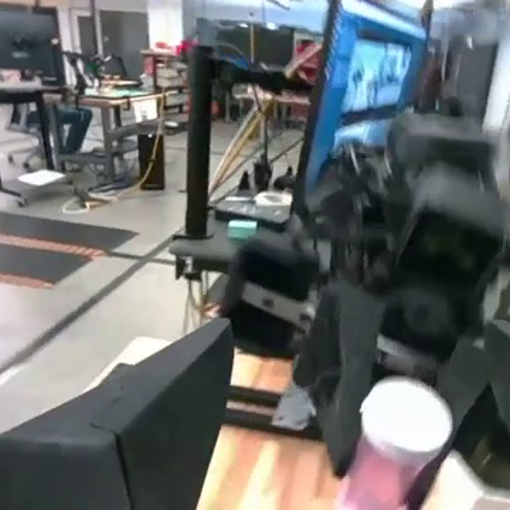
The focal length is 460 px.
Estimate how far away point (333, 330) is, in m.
0.207
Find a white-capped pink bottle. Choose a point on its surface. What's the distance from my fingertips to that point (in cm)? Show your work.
Where the fingertips would meet: at (362, 339), depth ≈ 11.0 cm
White-capped pink bottle: at (405, 415), depth ≈ 13.7 cm
Ahead = object depth − fingertip depth = 13.7 − 11.0 = 2.7 cm
Right of the fingertips ≈ 1.6 cm
Down from the fingertips ≈ 2.8 cm
Distance = √(ahead² + right² + down²) = √(2.7² + 1.6² + 2.8²) = 4.2 cm
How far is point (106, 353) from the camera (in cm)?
215.6
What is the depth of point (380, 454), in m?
0.130
